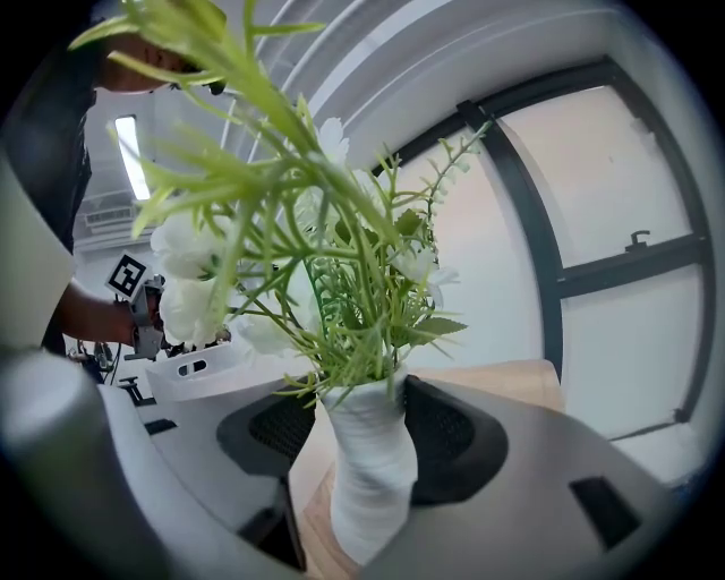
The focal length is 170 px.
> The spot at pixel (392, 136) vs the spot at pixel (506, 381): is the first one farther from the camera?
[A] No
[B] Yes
[B]
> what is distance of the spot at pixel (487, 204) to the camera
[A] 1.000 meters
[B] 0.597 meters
[B]
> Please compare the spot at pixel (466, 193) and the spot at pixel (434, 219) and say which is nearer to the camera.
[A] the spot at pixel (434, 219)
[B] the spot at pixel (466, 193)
[B]
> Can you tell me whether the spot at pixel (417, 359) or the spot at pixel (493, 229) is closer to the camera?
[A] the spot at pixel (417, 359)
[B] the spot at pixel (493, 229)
[B]
